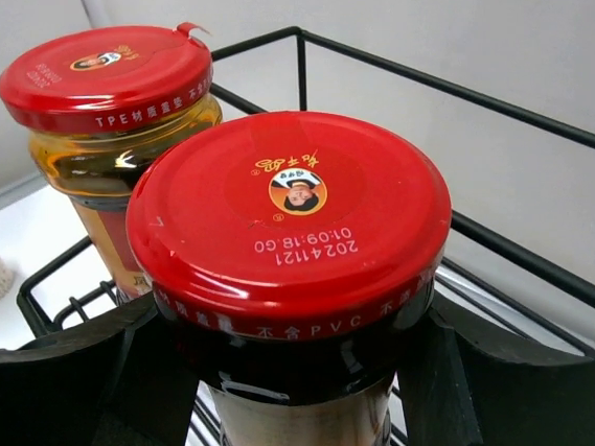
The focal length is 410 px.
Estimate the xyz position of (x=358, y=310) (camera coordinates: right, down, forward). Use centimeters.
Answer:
(1.0, 1.4, 6.7)

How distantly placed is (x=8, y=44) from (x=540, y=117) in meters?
0.627

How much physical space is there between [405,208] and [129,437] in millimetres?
72

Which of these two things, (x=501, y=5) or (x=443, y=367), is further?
(x=501, y=5)

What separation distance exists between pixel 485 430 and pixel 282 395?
3.8cm

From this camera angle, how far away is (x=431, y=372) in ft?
0.293

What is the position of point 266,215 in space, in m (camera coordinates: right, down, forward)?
(-0.006, -0.001, 0.077)

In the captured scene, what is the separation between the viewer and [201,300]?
68 mm

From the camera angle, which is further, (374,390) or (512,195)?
(512,195)

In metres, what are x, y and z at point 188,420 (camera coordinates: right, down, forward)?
(-0.032, 0.058, 0.121)

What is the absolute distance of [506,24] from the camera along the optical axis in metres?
0.259

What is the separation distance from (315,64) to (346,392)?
35.5cm

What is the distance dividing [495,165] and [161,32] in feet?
0.891

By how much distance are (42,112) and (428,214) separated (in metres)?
0.110

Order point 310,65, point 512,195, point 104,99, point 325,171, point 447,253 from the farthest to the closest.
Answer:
point 447,253 > point 310,65 > point 512,195 > point 104,99 > point 325,171

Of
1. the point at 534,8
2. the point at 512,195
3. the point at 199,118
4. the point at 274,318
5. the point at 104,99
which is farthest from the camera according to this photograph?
the point at 512,195

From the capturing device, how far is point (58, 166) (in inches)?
5.27

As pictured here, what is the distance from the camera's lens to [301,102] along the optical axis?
0.275 m

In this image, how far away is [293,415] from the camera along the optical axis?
0.091 meters

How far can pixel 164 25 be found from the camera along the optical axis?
51.7 cm

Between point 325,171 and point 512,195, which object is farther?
point 512,195

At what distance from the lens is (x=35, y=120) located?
4.76 inches

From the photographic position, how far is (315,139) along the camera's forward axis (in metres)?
0.095
